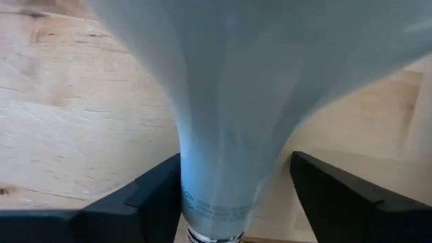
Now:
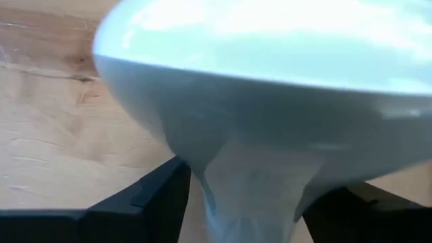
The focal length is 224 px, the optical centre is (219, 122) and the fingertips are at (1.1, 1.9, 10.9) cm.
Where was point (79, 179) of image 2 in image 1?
[42, 126]
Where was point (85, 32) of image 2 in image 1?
out of view
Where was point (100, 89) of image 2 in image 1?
[54, 26]
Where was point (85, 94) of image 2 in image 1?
[38, 32]
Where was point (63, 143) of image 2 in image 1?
[19, 87]
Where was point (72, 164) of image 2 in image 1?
[33, 110]
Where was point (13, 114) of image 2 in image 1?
out of view
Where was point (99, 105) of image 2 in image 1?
[56, 44]
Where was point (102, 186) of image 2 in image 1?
[68, 133]
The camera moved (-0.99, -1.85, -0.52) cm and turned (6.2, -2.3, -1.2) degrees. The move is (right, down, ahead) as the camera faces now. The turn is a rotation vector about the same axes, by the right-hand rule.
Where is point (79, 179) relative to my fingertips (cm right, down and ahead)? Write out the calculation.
Match in image 1: (42, 126)
Lens distortion: small
Corrected for the turn = (42, 126) rotated by (-6.2, 2.3, 1.2) degrees = (55, 146)
Shift in y = 146 - 179 = -33 px
Pixels from centre = 146 - 122 = 24 px
Depth = (focal length × move down - pixels from centre × move ahead) / shift = (224 × (-1.85) - 24 × (-0.52)) / (-33) = (-414.4 - (-12.48)) / (-33) = -401.92 / (-33) = 12.2 cm
Right of the camera = (x - centre x) × depth / focal length = (79 - 219) × 12.2 / 224 = -7.6 cm
Down from the camera = (y - centre y) × depth / focal length = (179 - 122) × 12.2 / 224 = 3.1 cm
From the fingertips = (right, down, depth) - fingertips = (-7.6, 3.1, 12.2) - (1.1, 1.9, 10.9) = (-8.7, 1.2, 1.3) cm
Between the fingers? no
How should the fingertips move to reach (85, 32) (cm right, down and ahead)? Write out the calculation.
Match in image 1: out of view, so can't triangulate
Depth ≈ 12.2 cm
Right of the camera = (x - centre x) × depth / focal length = (85 - 219) × 12.2 / 224 = -7.3 cm
Down from the camera = (y - centre y) × depth / focal length = (32 - 122) × 12.2 / 224 = -4.9 cm
From the fingertips = (right, down, depth) - fingertips = (-7.3, -4.9, 12.2) - (1.1, 1.9, 10.9) = (-8.4, -6.8, 1.3) cm
Between the fingers? no
